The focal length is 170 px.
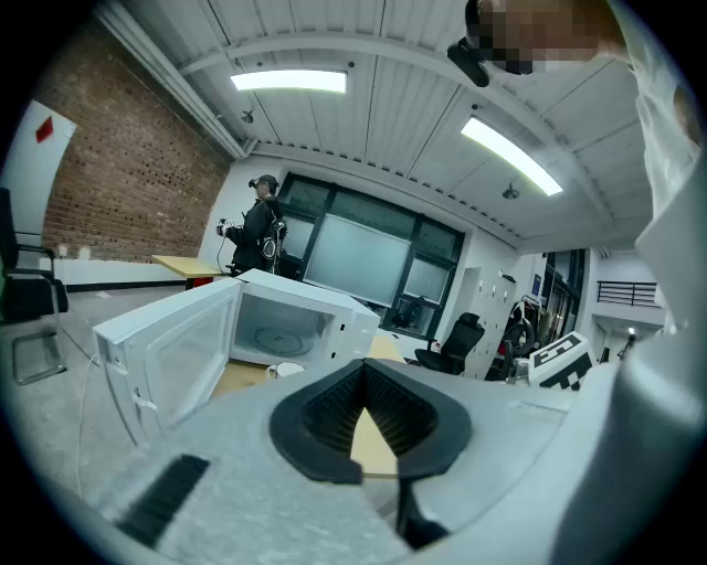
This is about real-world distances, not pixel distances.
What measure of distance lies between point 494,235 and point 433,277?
1.499m

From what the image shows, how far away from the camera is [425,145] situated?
1.634 metres

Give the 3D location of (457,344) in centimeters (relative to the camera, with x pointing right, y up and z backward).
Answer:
(131.2, -83.6, -190.1)

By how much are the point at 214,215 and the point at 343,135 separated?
271.8 cm

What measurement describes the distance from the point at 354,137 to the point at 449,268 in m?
2.747

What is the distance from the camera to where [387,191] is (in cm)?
258.6

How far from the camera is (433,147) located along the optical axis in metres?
1.623

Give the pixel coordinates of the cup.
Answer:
(286, 371)

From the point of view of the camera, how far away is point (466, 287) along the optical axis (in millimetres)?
2457

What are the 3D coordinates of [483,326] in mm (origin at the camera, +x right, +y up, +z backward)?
(2003, -721, -2232)

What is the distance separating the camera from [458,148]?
1465 mm

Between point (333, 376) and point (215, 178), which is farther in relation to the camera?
point (215, 178)

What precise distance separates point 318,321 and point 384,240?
2.507m

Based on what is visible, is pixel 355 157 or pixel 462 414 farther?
pixel 355 157

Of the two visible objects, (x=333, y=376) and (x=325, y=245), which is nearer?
(x=333, y=376)

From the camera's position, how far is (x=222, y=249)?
98.71 inches

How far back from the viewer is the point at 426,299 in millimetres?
2953

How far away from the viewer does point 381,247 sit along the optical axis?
9.535ft
